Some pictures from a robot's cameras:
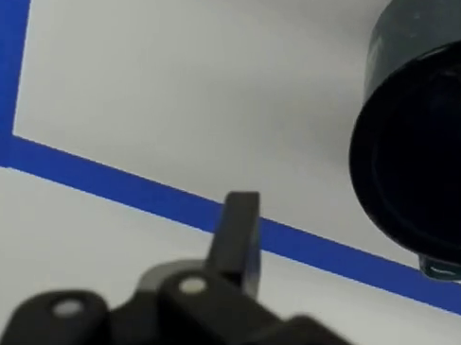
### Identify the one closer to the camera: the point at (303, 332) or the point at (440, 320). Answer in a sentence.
The point at (303, 332) is nearer the lens.

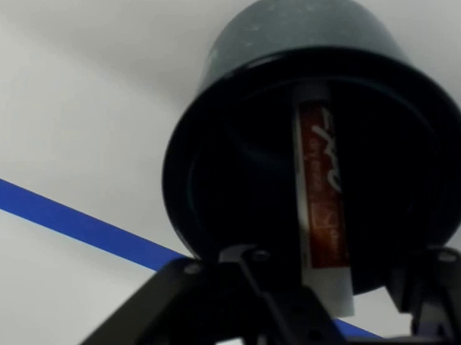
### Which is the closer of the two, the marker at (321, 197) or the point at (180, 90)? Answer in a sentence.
The marker at (321, 197) is in front.

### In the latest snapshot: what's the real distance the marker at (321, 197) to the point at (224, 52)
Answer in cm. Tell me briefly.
Somewhere around 6.3 centimetres.

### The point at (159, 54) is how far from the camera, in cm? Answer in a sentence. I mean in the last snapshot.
It's 22.4 centimetres away.

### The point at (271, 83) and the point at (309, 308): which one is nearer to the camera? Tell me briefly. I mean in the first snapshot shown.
Looks like the point at (271, 83).

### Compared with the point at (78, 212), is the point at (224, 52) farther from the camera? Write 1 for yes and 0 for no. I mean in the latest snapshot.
0

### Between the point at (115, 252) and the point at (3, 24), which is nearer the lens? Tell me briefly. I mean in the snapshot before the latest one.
Should be the point at (3, 24).

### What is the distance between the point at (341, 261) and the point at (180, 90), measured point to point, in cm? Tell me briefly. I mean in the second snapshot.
Estimated: 12.2 centimetres.

